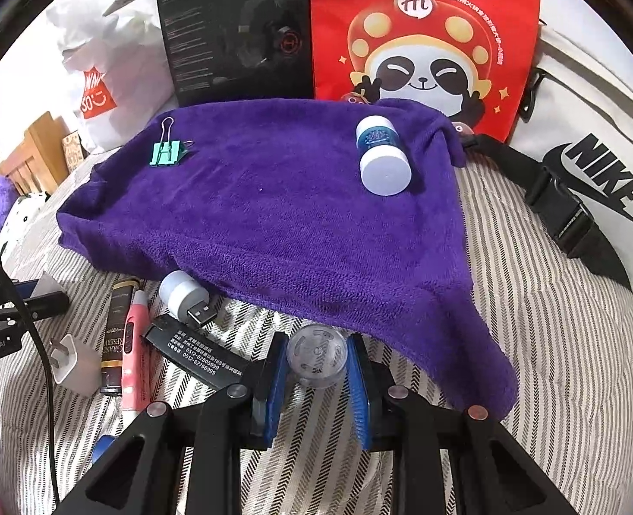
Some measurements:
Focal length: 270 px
The estimated depth of the spot at (167, 114) from the camera is 27.0 centimetres.
Relative to the camera, the spot at (492, 242) sits at a depth of 16.5 centimetres.
Along the camera's viewing axis, the spot at (514, 123) is 20.4 centimetres out.
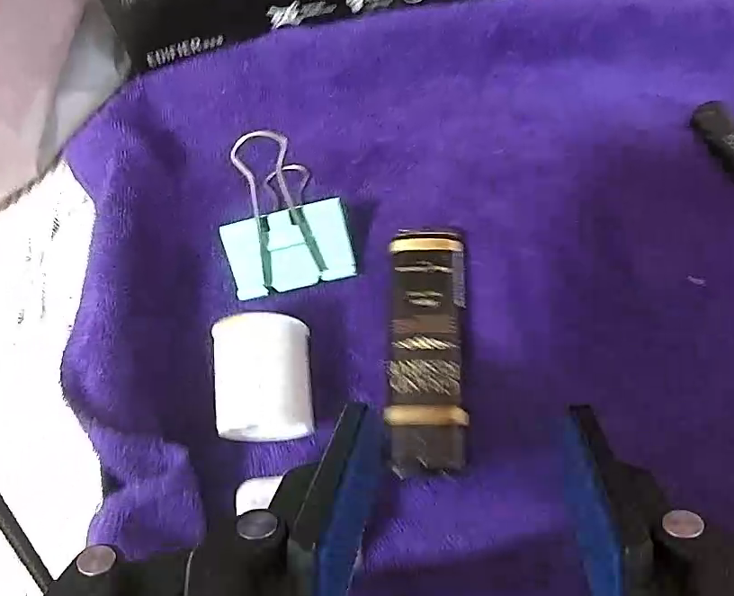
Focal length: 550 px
The estimated depth of the spot at (370, 367) from the camera is 17.2 centimetres.
Relative to the camera, the spot at (78, 102) sits at a depth of 23.6 centimetres.
Along the camera's viewing axis, the spot at (445, 404) is 15.4 centimetres out.
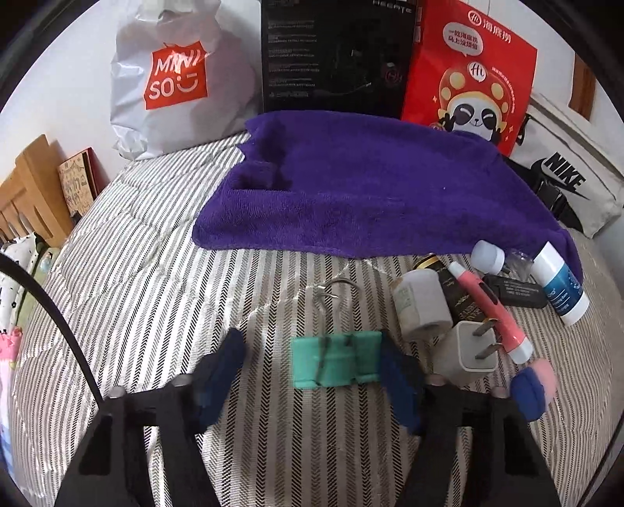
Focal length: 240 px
The estimated depth of the spot at (479, 294) from the camera is 12.3 centimetres.
Relative to the camera, the spot at (385, 334) sits at a depth of 11.0 centimetres.
Along the camera's viewing axis, the spot at (149, 100) is 19.1 centimetres out.
